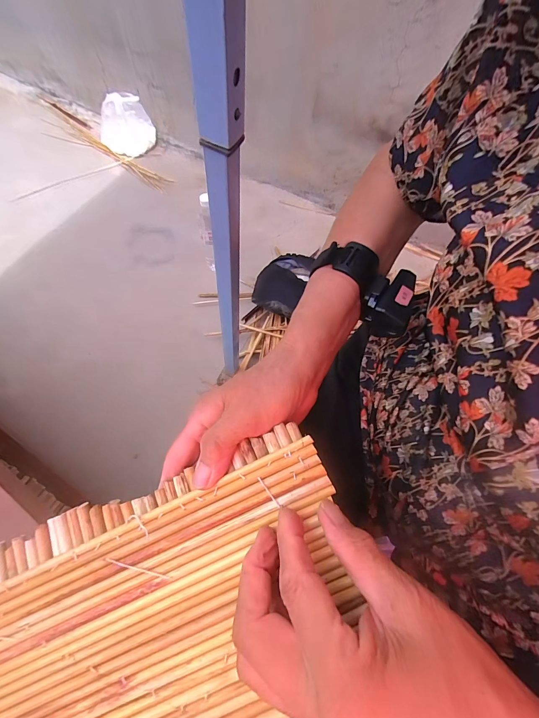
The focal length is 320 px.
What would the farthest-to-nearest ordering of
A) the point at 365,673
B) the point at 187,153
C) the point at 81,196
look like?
the point at 187,153 > the point at 81,196 > the point at 365,673

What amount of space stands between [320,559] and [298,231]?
0.997 metres

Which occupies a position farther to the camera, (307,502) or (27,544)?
(27,544)

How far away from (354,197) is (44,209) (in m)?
1.097

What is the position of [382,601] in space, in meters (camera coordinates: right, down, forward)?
(0.053, 0.114, 0.150)

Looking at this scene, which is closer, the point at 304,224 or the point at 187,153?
the point at 304,224

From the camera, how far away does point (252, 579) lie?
0.562ft

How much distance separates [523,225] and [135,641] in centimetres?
32.2

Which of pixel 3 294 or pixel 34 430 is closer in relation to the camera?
pixel 34 430

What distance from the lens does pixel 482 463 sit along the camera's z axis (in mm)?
176

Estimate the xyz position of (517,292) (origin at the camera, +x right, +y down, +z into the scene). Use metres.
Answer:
(0.116, -0.031, 0.148)

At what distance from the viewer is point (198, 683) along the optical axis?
7.49 inches

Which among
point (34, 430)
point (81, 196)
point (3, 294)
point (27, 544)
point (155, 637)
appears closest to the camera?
point (155, 637)

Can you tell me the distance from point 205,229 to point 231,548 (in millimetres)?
779

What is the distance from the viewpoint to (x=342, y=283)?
27.0cm

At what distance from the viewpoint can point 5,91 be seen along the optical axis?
129.4 centimetres

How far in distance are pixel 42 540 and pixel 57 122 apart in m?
1.613

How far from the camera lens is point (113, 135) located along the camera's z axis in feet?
3.691

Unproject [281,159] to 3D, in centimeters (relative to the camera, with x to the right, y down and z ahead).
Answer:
(3.9, -62.8, 100.1)

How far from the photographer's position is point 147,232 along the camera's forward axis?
1006mm

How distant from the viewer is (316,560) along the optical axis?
198 mm

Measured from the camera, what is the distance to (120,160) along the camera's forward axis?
115.7 centimetres

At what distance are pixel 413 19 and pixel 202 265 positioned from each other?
0.700 metres
